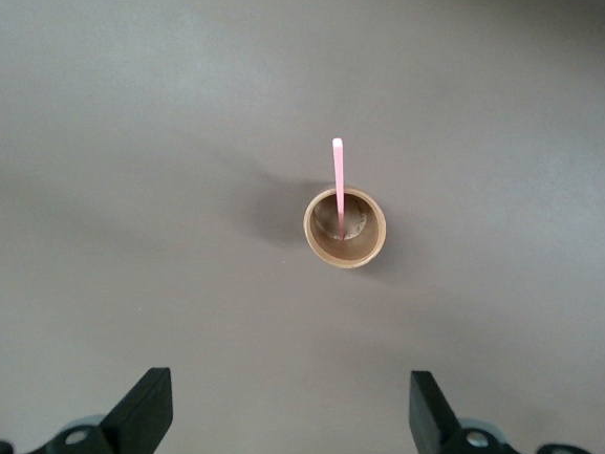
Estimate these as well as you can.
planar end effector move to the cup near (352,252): right: 4.9 centimeters / up: 0.3 centimeters
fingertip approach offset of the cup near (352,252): 29.8 centimeters
